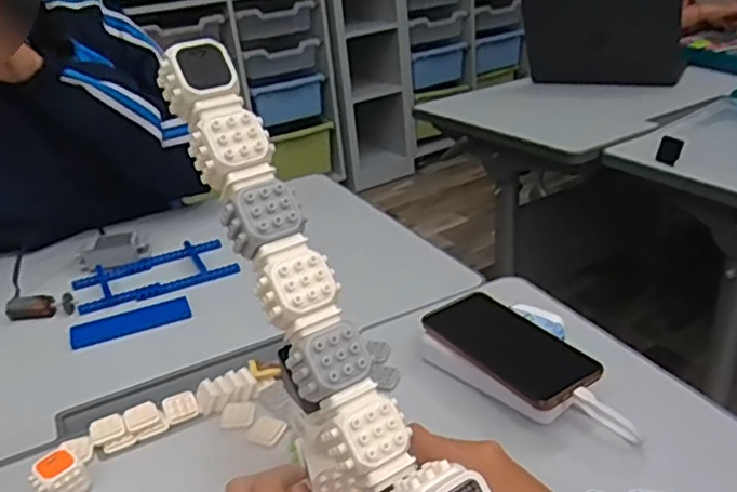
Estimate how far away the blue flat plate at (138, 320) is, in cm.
73.7
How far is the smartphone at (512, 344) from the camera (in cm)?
58.3
